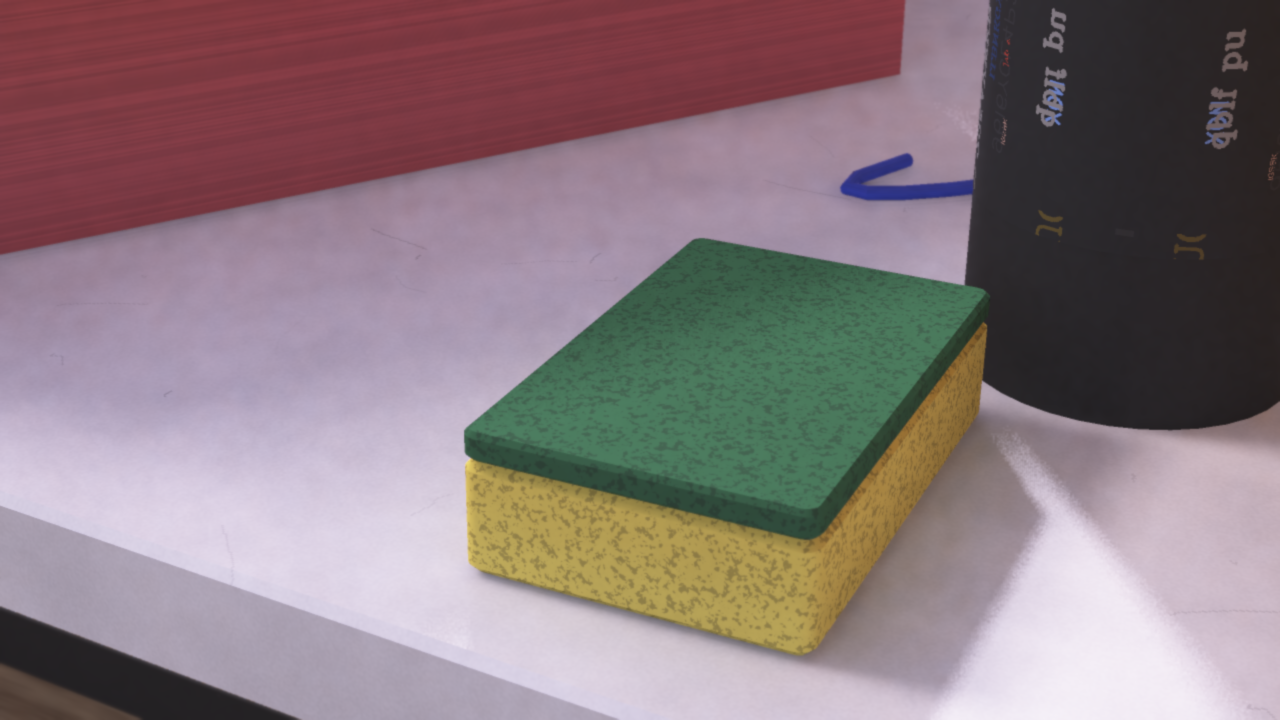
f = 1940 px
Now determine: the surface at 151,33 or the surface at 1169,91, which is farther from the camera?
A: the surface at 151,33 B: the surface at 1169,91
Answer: A: the surface at 151,33
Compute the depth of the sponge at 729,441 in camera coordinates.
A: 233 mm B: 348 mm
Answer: B: 348 mm
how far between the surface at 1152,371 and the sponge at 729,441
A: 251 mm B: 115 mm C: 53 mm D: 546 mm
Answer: B: 115 mm
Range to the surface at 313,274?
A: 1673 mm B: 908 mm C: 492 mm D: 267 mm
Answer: C: 492 mm
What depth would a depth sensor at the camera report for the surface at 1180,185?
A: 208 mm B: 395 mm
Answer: B: 395 mm
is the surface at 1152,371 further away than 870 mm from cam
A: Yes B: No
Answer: B: No
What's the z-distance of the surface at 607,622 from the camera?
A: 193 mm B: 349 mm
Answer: B: 349 mm
